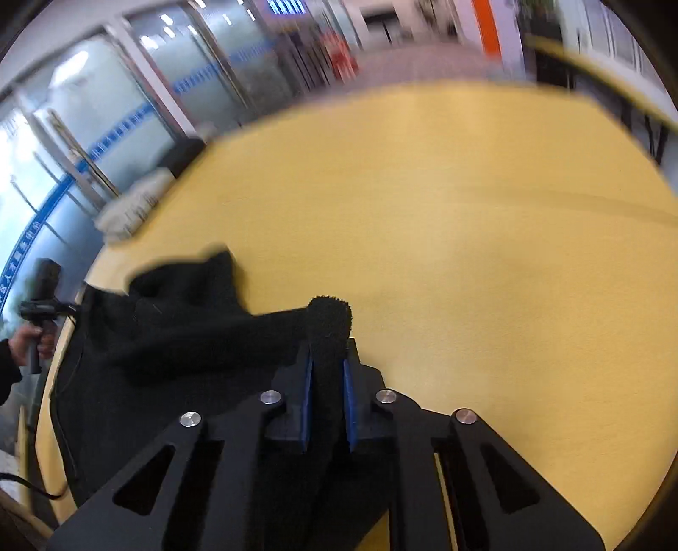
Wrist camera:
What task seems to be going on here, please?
Handling or folding a piece of cloth.

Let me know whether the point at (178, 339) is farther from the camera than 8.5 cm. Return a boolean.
true

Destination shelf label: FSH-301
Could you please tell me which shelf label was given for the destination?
The destination shelf label is FSH-301.

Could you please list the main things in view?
Gripper, black cloth, yellow table, handheld device, glass doors.

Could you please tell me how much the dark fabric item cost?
I'm sorry, but the photo doesn't show what it cost, so I can't tell.

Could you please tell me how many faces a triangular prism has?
A triangular prism has five faces.

